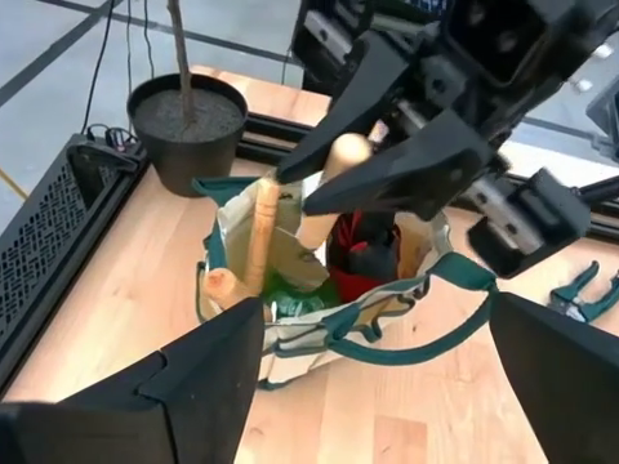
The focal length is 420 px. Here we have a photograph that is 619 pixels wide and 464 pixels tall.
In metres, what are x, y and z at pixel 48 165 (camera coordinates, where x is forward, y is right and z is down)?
(1.608, -0.969, -0.246)

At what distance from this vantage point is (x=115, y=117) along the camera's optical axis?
183.5cm

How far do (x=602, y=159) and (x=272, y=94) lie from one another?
1.386m

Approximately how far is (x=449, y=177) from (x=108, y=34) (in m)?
2.525

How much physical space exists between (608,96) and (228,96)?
157.7cm

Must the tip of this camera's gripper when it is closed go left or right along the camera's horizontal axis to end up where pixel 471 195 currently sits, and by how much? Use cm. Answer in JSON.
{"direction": "right", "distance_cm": 6.3}

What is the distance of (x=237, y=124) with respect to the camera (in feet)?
1.486

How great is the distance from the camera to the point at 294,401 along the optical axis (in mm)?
364

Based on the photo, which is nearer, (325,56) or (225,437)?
(225,437)

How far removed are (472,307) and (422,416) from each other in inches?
5.54

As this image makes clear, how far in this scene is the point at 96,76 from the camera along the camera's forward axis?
1.986 meters

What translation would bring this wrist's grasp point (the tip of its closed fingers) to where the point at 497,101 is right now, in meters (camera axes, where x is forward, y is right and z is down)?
(0.080, 0.070, -0.081)

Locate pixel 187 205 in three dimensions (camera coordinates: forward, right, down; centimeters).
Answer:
(48.4, -13.7, -3.0)

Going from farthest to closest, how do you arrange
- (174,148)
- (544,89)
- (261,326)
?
(174,148) > (544,89) > (261,326)

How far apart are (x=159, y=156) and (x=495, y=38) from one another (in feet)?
1.137

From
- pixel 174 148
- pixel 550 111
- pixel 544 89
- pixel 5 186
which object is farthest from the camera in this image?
pixel 550 111

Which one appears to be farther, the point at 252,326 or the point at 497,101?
the point at 497,101

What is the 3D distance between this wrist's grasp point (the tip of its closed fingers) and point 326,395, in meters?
0.291

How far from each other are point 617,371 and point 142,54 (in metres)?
2.458

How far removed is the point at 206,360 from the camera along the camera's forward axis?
7.3 centimetres

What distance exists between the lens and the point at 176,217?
471 millimetres

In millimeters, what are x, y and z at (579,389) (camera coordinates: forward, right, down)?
(70, 48, 28)

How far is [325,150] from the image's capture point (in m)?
0.178

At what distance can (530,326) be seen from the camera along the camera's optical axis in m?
0.085

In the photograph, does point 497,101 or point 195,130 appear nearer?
point 497,101

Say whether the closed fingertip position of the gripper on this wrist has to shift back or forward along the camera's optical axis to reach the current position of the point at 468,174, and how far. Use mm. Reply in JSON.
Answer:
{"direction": "forward", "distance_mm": 73}

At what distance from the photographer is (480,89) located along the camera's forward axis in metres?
0.190
